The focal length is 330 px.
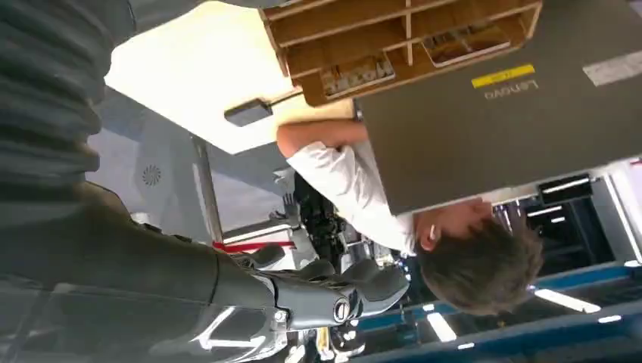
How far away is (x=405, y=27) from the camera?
9.95 inches

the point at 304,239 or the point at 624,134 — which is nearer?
the point at 624,134

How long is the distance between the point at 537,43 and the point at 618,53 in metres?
0.082

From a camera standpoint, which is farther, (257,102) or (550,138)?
(257,102)

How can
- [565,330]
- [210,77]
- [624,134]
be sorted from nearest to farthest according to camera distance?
1. [624,134]
2. [210,77]
3. [565,330]

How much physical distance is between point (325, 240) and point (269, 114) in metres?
1.656

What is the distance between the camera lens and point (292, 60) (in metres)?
0.271

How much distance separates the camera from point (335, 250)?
2.180m

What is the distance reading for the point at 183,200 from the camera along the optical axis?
1445 mm

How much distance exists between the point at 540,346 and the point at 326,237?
2.972m

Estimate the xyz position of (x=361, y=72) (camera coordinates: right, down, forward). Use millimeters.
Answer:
(31, -87, 254)

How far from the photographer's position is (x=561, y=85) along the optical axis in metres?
0.375

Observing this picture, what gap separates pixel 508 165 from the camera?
13.77 inches

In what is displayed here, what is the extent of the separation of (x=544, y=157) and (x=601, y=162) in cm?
4.9

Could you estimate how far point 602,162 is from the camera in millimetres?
327

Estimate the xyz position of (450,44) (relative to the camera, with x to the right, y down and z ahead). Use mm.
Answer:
(98, -106, 247)

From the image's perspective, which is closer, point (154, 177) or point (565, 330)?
point (154, 177)

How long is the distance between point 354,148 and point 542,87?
1.292 feet

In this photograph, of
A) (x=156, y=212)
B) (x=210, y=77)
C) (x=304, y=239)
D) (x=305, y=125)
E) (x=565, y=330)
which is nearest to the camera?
(x=210, y=77)

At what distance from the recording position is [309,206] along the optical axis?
216.3 centimetres

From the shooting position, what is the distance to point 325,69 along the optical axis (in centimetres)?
27.0

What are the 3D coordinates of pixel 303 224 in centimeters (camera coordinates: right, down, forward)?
(-10.9, 25.3, 203.6)

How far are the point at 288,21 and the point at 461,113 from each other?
0.243 metres
